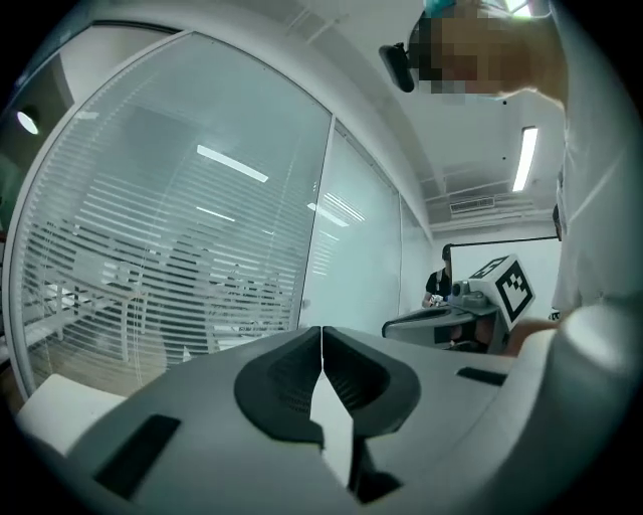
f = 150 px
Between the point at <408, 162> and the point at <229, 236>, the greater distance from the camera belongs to the point at <408, 162>.
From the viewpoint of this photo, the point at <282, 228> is 55cm away.
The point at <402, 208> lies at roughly 156cm from the camera.
